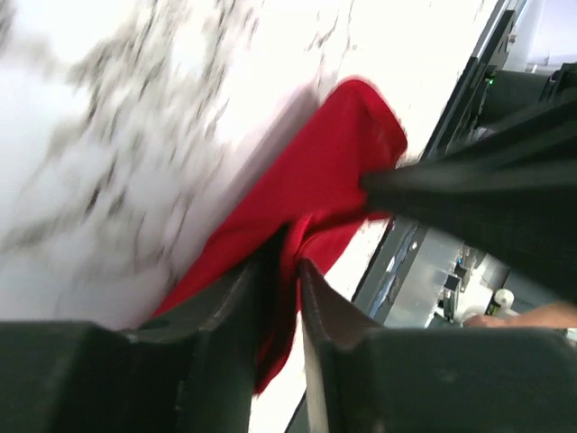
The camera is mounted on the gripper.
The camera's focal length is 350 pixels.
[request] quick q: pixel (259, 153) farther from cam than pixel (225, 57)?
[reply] yes
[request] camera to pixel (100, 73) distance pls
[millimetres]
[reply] About 81 millimeters from the camera.
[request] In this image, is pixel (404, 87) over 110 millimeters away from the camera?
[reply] yes
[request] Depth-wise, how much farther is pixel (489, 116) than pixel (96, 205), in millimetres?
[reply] Depth difference is 288 millimeters.
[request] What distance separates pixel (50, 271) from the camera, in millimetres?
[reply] Maybe 87 millimeters.
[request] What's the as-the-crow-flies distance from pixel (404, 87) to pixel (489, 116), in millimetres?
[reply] It comes to 207 millimeters.
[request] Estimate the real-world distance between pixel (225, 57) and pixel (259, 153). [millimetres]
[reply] Approximately 38 millimeters.
